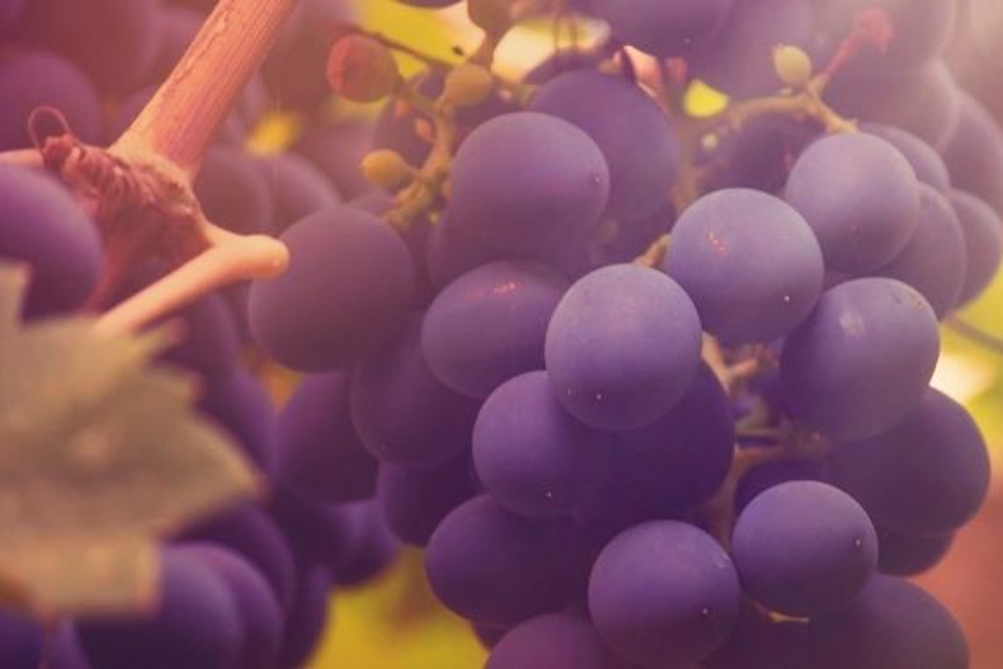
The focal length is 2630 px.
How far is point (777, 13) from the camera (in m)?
0.264
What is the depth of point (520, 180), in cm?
24.6
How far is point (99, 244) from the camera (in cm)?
23.2
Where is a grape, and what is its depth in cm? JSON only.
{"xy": [504, 563], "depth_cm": 25.2}
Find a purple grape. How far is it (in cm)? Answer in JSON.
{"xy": [334, 292], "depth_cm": 25.3}
